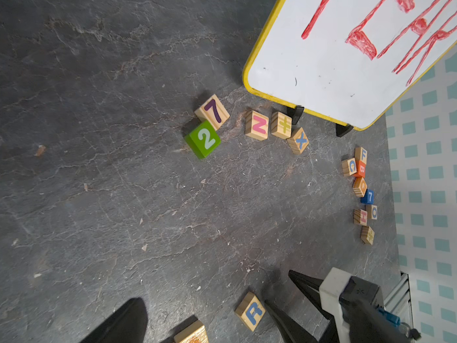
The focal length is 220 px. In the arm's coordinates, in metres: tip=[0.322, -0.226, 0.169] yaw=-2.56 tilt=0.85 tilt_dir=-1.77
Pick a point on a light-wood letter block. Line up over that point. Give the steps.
Light-wood letter block: at (211, 112)
Going straight down, the gripper lands at: (146, 255)
Offset right in the picture ≈ 0.059 m
Offset up in the picture ≈ 0.147 m
Picture right, in the arm's axes = (cos(yaw), sin(yaw)) = (cos(-2.56), sin(-2.56)) = (-0.836, -0.549)
Picture up, in the arm's axes = (-sin(yaw), cos(yaw)) = (0.549, -0.836)
Move = offset right × picture right + offset up × picture up = 0.059 × (-0.836, -0.549) + 0.147 × (0.549, -0.836) = (0.031, -0.155) m
New position = tip + move = (0.322, -0.226) + (0.031, -0.155) = (0.353, -0.381) m
Length of the move = √(0.031² + (-0.155)²) = 0.158 m
Lined up before moving (within 0.02 m)? 0.158 ≥ 0.02, so no
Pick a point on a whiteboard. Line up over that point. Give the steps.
Whiteboard: at (338, 64)
Going straight down, the gripper lands at: (146, 255)
Offset right in the picture ≈ 0.214 m
Offset up in the picture ≈ 0.227 m
Picture right, in the arm's axes = (cos(yaw), sin(yaw)) = (cos(-2.56), sin(-2.56)) = (-0.836, -0.549)
Picture up, in the arm's axes = (-sin(yaw), cos(yaw)) = (0.549, -0.836)
Move = offset right × picture right + offset up × picture up = 0.214 × (-0.836, -0.549) + 0.227 × (0.549, -0.836) = (-0.054, -0.307) m
New position = tip + move = (0.322, -0.226) + (-0.054, -0.307) = (0.268, -0.533) m
Length of the move = √((-0.054)² + (-0.307)²) = 0.312 m
Lined up before moving (within 0.02 m)? 0.312 ≥ 0.02, so no
